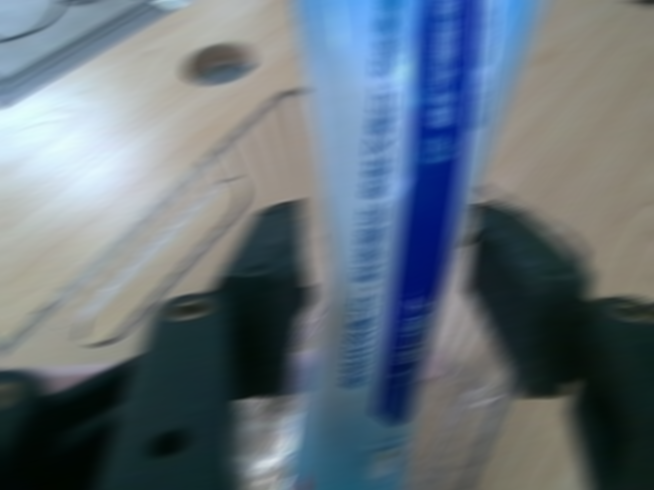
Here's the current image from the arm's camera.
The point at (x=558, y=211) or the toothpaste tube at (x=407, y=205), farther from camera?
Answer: The point at (x=558, y=211) is the farther one.
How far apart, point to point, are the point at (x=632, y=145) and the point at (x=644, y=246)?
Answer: Best guess: 73 millimetres.
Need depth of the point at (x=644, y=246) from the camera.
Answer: Looks like 215 millimetres.
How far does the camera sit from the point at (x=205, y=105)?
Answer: Maybe 301 millimetres.
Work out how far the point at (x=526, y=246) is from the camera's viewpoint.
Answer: The depth is 84 millimetres.
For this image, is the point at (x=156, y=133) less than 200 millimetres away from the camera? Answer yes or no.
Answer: no
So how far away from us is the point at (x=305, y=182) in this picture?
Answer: The depth is 257 millimetres.
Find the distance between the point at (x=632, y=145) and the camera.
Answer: It's about 251 millimetres away.
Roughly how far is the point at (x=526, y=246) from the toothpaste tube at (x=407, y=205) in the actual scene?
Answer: Just about 28 millimetres.
